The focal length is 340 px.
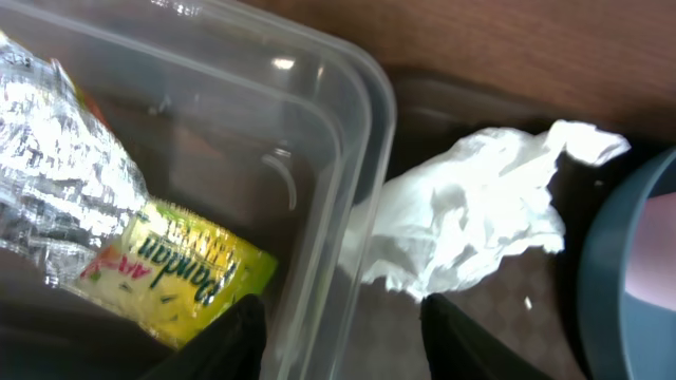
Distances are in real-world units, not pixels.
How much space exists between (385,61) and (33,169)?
0.578 feet

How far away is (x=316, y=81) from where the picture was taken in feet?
0.61

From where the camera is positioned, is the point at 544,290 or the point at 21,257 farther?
the point at 544,290

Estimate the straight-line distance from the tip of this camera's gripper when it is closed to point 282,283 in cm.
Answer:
8.0

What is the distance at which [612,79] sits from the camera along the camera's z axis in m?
0.22

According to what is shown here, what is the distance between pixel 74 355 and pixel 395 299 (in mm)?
151

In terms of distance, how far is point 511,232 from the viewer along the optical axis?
0.17 m

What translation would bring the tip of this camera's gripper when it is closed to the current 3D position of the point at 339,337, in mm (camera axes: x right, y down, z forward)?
(0, 40, 76)

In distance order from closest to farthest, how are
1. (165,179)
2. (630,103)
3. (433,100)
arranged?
(165,179) → (433,100) → (630,103)

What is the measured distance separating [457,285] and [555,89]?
0.467 feet

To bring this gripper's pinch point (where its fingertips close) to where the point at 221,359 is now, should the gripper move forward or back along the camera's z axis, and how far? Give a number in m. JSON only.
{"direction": "back", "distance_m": 0.026}

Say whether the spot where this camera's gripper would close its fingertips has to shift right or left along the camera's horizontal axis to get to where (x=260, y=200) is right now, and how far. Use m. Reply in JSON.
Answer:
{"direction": "left", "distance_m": 0.040}

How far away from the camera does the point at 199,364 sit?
0.197 ft

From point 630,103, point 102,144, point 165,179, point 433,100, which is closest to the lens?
point 102,144

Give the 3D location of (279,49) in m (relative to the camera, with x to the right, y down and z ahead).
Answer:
(-0.034, -0.078, 0.188)

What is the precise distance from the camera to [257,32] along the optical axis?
187 mm

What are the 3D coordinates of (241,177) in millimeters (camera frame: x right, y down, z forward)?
(-50, -6, 175)

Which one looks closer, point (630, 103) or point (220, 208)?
point (220, 208)

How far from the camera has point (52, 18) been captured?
6.70 inches

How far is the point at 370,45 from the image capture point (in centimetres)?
19.9

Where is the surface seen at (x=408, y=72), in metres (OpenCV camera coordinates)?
(0.040, -0.069, 0.200)

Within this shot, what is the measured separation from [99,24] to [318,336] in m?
0.19

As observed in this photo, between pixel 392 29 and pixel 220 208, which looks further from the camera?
pixel 392 29

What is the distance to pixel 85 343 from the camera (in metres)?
0.15

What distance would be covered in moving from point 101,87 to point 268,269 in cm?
12.4

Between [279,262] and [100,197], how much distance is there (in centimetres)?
8.3

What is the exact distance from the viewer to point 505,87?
0.21m
